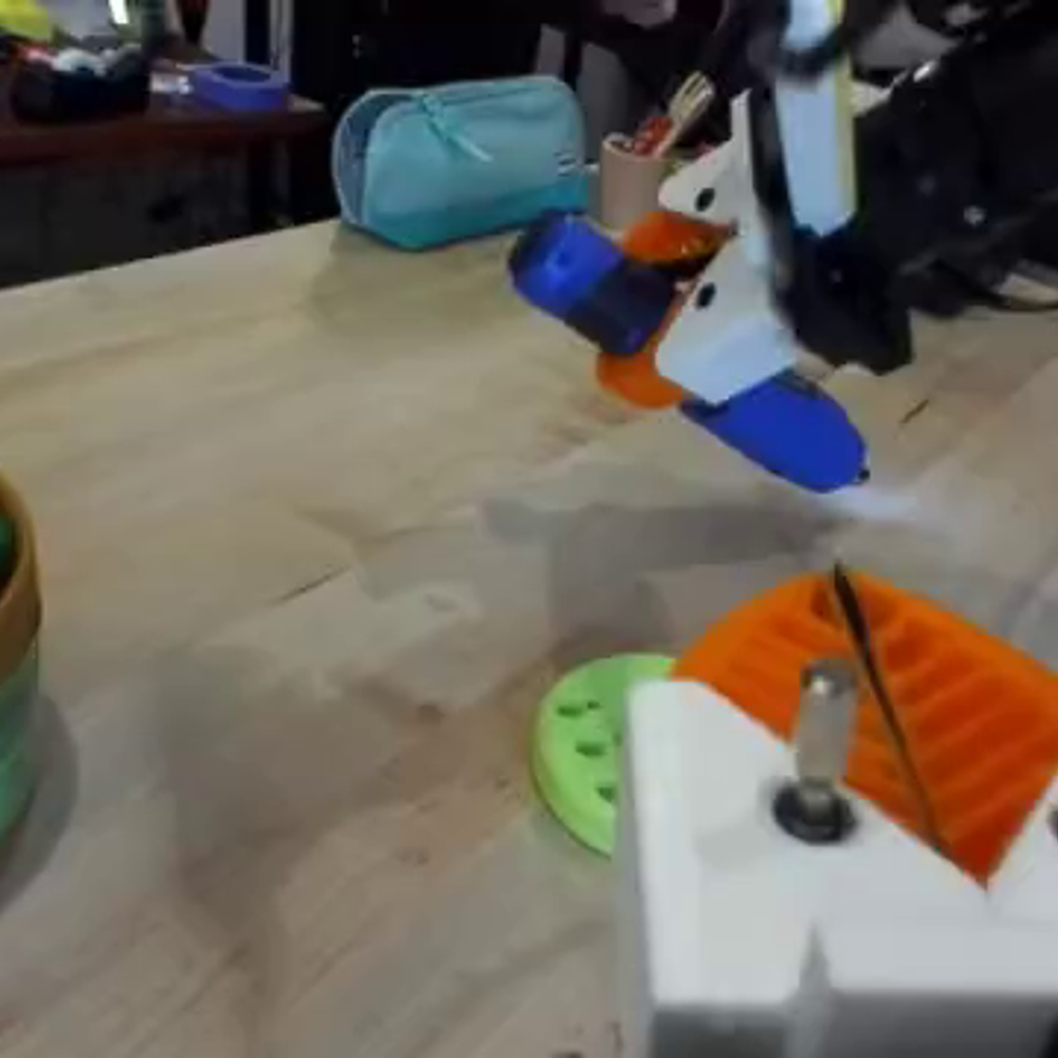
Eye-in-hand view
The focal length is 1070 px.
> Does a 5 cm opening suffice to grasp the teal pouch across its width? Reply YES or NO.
NO
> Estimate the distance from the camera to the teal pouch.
79.8 cm
